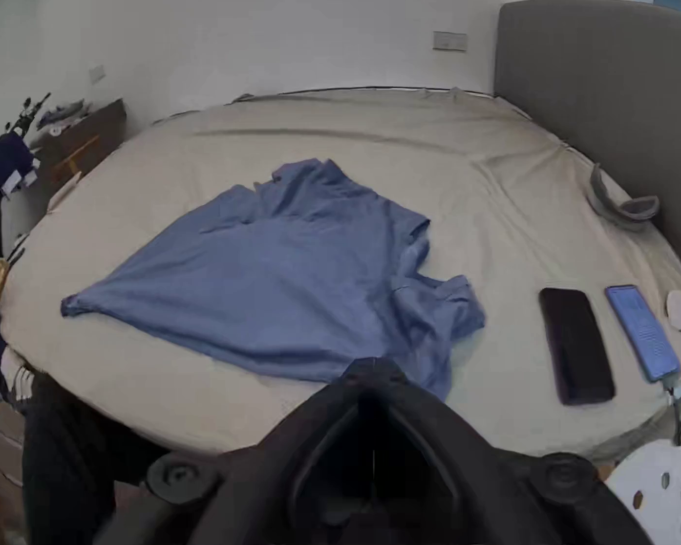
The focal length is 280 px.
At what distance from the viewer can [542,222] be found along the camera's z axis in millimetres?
391

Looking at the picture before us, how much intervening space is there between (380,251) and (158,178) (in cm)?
71.2

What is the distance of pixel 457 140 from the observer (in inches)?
24.99

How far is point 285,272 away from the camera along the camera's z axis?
1.169 ft

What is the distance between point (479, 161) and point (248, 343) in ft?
1.93

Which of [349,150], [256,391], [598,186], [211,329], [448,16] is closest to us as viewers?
[256,391]

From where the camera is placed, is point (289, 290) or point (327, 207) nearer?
point (289, 290)

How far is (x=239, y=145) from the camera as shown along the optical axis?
73.9cm

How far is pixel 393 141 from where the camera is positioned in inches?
25.26

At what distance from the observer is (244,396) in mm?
258

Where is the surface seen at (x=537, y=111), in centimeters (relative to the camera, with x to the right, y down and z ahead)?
(73.2, -60.1, 74.5)

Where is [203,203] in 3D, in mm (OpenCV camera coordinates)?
(-294, -140, 536)

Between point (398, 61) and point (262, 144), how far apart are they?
91.6 cm

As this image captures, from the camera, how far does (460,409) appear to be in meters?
0.23

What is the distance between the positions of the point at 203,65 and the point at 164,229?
51.08 inches

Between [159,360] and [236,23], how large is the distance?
5.064 feet

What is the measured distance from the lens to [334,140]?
67.7 centimetres

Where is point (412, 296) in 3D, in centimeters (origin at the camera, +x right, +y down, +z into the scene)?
(7.4, 2.6, 28.4)

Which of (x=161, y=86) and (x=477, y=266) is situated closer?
(x=477, y=266)

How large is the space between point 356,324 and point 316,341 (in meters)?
0.05

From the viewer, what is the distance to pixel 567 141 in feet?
2.00

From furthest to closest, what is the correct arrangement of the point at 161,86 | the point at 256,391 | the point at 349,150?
the point at 161,86
the point at 349,150
the point at 256,391
